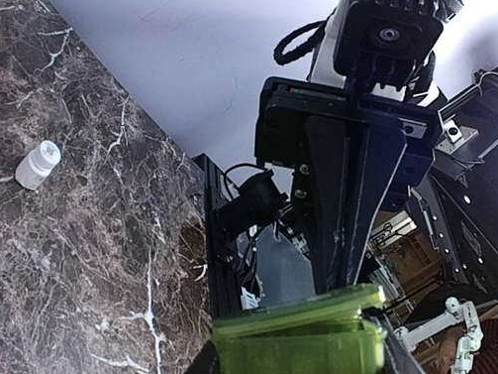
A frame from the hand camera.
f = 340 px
Input: Imagine someone sliding the green container seen at (313, 345) over to the white bottle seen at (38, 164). Right or left, in the image?
Output: Left.
Input: If a person carried the green container seen at (313, 345) to the white bottle, would they be moving it farther from the camera or closer to the camera?
Output: Farther.
Input: To drag the white bottle across to the green container seen at (313, 345), does it go up or down in the image?
Output: Down.
